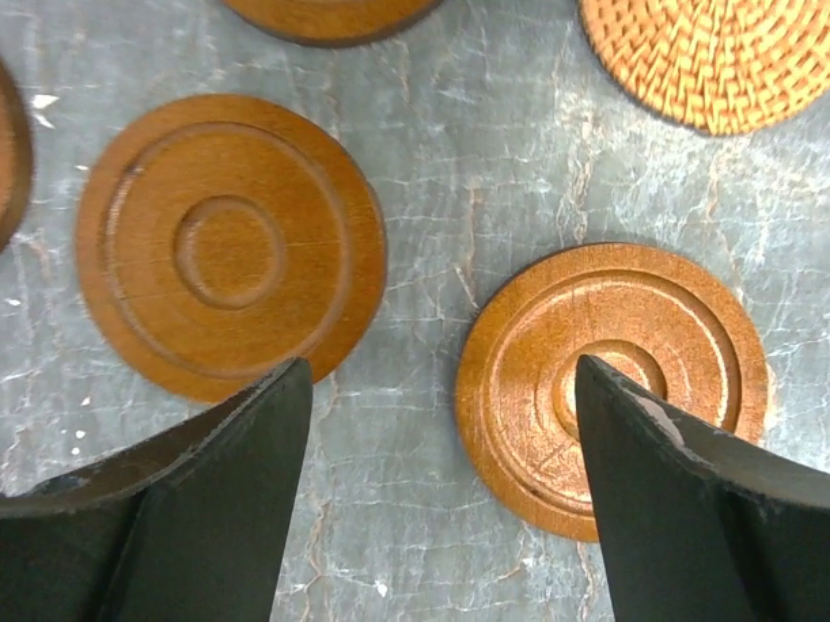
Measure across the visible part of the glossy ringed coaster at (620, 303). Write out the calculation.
Real size ≈ 10.7 cm
Opposite edges: (472, 459), (733, 298)
Size in the image = √((733 − 472)² + (459 − 298)²) = 307 px
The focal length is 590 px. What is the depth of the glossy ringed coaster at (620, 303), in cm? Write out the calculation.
Depth = focal length × real size ÷ size in the image = 590 × 10.7 ÷ 307 = 20.6 cm
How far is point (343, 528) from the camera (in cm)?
22.9
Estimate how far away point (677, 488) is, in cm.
8.5
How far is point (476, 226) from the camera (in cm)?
21.1
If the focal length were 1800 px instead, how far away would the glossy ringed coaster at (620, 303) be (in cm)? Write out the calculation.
Depth = focal length × real size ÷ size in the image = 1800 × 10.7 ÷ 307 = 62.7 cm
